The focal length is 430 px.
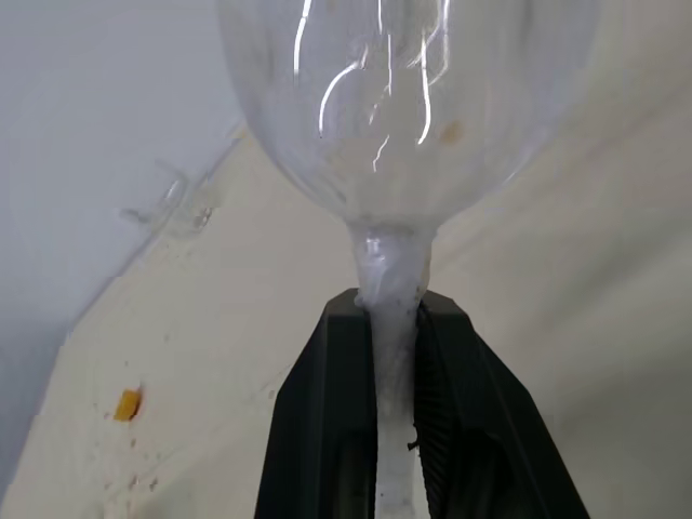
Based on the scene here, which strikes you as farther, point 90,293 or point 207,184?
point 90,293

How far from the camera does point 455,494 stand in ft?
0.217

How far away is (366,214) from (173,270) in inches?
19.51

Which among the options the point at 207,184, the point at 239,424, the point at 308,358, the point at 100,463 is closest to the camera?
the point at 308,358

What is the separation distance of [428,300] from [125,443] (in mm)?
429

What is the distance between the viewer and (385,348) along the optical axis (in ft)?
0.265

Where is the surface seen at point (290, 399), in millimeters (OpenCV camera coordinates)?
(-8, 22, 66)

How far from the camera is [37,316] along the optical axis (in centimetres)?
78.7

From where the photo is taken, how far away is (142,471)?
35.8 centimetres

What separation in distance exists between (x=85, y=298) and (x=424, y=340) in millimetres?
852

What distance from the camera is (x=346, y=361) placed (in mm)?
67

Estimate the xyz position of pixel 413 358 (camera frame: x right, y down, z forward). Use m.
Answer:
(0.014, 0.019, 0.082)

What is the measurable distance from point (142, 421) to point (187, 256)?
0.645 ft

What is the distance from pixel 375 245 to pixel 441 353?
24mm

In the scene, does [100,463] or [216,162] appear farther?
[216,162]

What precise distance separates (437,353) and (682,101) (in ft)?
0.611

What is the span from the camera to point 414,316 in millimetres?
81

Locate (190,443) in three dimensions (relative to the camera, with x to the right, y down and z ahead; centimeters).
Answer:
(-11.4, 14.3, 32.6)

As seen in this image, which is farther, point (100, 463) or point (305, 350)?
point (100, 463)

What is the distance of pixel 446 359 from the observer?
2.67 inches

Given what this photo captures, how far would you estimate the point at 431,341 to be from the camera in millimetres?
73

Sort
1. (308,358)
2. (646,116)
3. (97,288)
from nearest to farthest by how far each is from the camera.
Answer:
(308,358) < (646,116) < (97,288)

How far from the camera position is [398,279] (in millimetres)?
81
